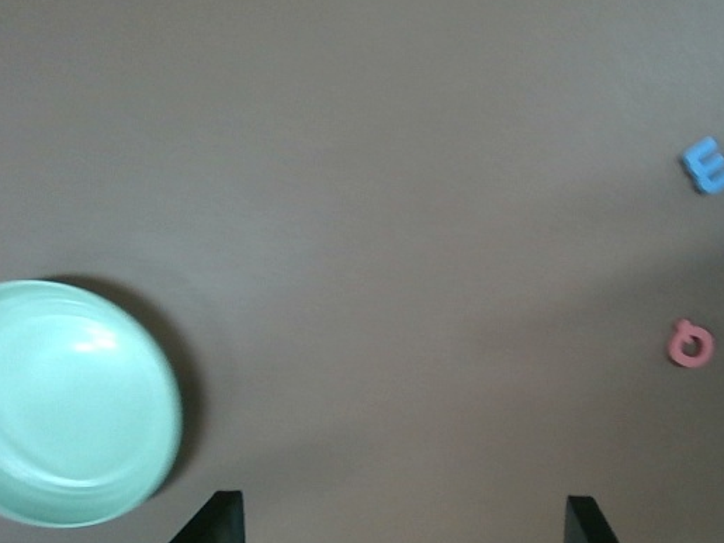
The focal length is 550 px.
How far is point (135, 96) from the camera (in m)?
0.403
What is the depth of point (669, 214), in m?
0.417
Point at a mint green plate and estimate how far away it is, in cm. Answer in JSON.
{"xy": [80, 387], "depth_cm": 43.4}
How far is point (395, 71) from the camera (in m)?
0.399
